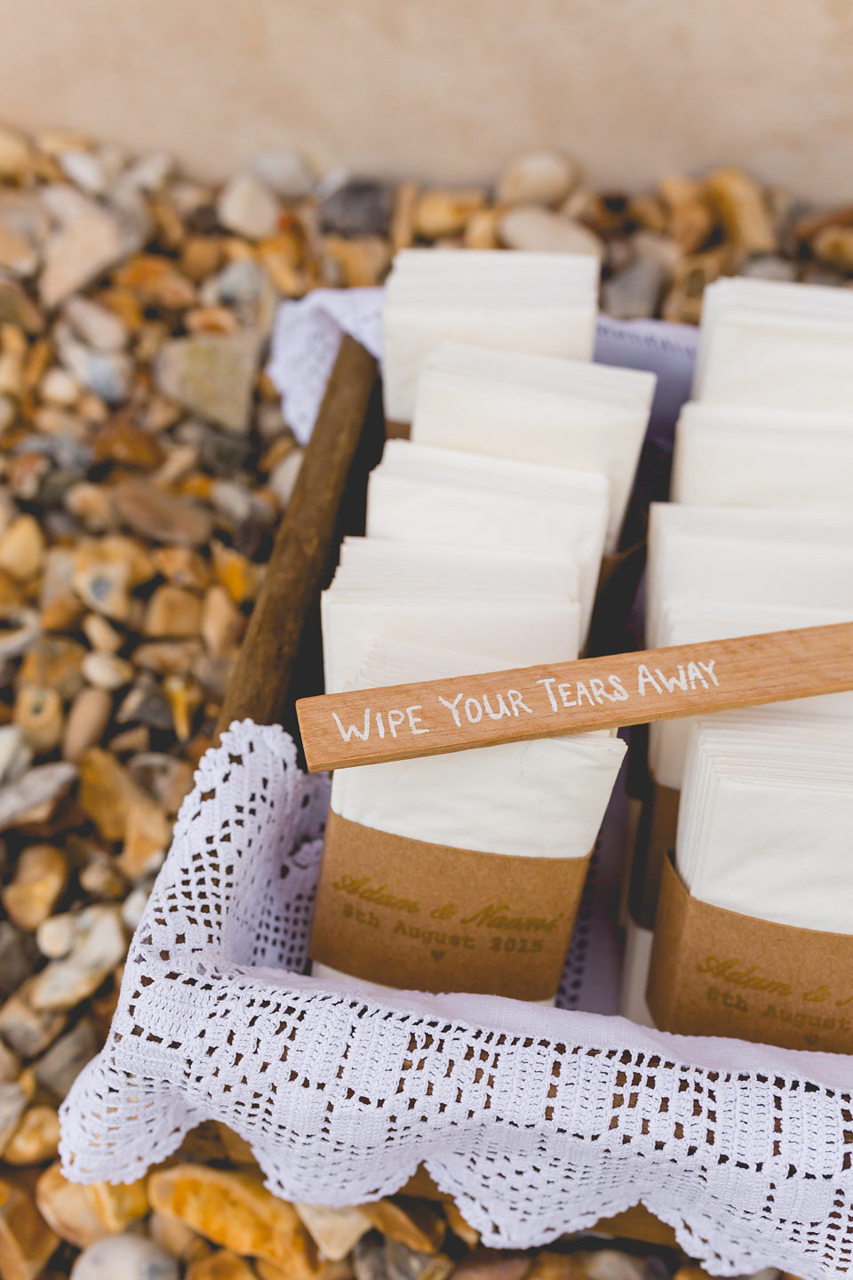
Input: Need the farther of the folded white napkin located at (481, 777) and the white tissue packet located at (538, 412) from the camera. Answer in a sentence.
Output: Checking the folded white napkin located at (481, 777) against the white tissue packet located at (538, 412), the farther from the camera turns out to be the white tissue packet.
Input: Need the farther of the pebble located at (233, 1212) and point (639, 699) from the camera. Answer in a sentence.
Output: Checking the pebble located at (233, 1212) against point (639, 699), the farther from the camera turns out to be the pebble located at (233, 1212).
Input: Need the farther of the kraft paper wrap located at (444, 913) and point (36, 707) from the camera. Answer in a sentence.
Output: Checking the kraft paper wrap located at (444, 913) against point (36, 707), the farther from the camera turns out to be point (36, 707).
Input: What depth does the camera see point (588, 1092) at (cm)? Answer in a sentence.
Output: The z-distance from the camera to point (588, 1092) is 23.0 cm.
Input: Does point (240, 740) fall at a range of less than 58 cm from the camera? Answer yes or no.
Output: yes
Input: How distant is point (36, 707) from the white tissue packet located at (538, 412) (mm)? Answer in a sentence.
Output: A straight line from the white tissue packet located at (538, 412) to point (36, 707) would be 191 mm long.
